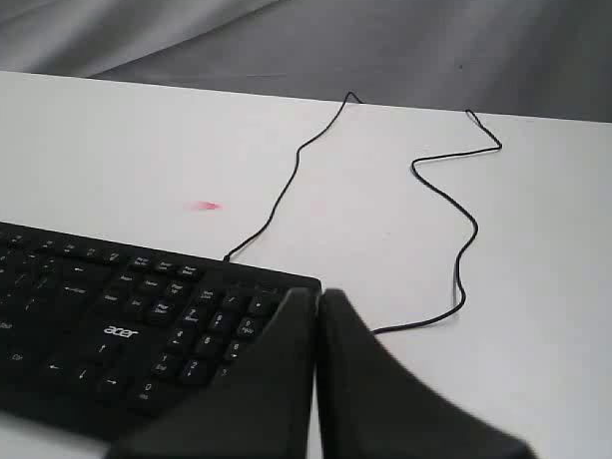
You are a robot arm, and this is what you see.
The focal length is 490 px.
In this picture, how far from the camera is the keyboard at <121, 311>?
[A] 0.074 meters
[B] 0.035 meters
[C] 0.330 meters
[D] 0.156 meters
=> C
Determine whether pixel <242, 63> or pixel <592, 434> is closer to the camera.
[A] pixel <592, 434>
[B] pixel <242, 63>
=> A
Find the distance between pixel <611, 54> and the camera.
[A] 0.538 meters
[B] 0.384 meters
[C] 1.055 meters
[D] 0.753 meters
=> C
